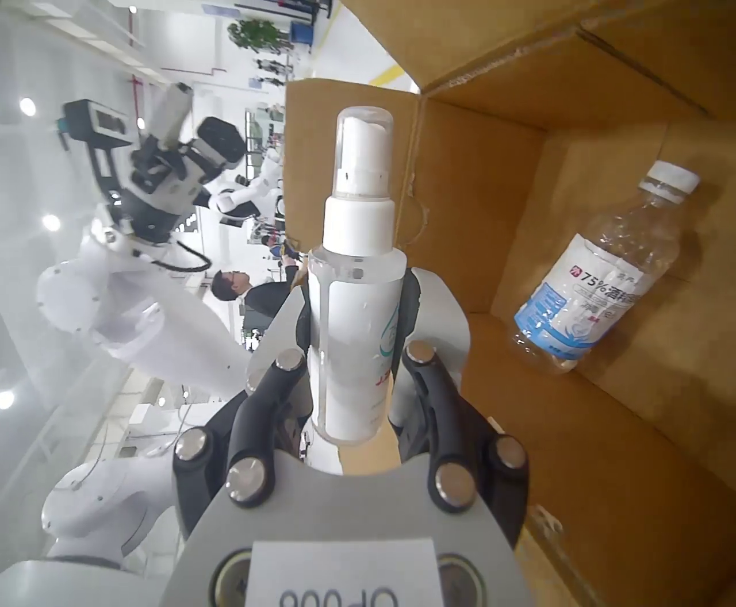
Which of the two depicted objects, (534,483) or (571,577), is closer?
(571,577)

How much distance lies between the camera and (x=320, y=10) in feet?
13.613

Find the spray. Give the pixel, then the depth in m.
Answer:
(351,310), 0.100 m

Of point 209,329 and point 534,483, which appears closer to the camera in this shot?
point 534,483

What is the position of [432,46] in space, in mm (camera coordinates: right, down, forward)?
(52, -170, 176)

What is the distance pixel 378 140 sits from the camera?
0.094 meters

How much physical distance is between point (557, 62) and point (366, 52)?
324.6cm

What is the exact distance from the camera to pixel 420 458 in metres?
0.062

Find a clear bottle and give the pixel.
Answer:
(598,281)

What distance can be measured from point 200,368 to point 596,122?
0.502 metres

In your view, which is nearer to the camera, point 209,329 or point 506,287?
point 506,287

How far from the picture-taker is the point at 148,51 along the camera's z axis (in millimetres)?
5025

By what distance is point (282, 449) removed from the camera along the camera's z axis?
0.067m

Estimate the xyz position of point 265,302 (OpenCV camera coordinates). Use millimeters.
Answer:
(-526, 36, 1591)

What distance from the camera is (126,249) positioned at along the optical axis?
0.287m

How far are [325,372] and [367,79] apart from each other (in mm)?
3195

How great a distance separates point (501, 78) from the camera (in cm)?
17.4

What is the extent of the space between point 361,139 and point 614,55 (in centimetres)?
14.3

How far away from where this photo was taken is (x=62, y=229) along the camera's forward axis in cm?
381.5
